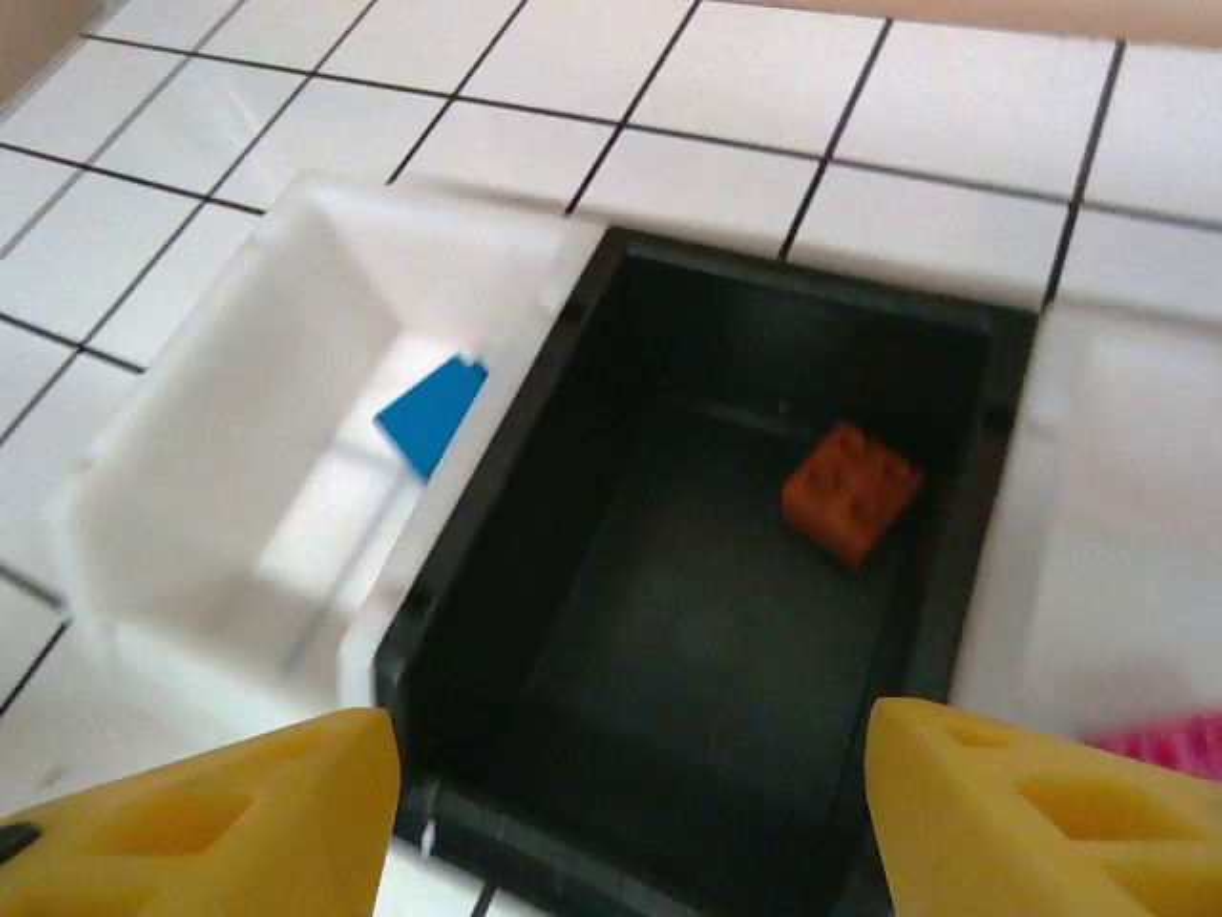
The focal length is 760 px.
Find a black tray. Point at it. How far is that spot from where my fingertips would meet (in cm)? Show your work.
Where the fingertips would meet: at (627, 745), depth ≈ 9.3 cm
Black tray: at (726, 652), depth ≈ 23.6 cm
Forward = object depth − fingertip depth = 23.6 − 9.3 = 14.3 cm
Right of the fingertips ≈ 3.4 cm
Down from the fingertips ≈ 2.4 cm
Distance = √(forward² + right² + down²) = √(14.3² + 3.4² + 2.4²) = 14.9 cm
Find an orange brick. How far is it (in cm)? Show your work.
Position in the image: (854, 490)
Opposite edges: (810, 542), (884, 444)
Span in pixels = √((884 − 810)² + (542 − 444)²) = 123 px
Physical span ≈ 3.8 cm
Depth = focal length × physical span / span in pixels = 760 × 3.8 / 123 = 23.5 cm
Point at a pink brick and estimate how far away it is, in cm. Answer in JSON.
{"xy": [1156, 742], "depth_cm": 19.0}
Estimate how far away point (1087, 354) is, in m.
0.178
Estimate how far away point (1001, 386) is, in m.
0.179
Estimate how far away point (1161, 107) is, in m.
0.306
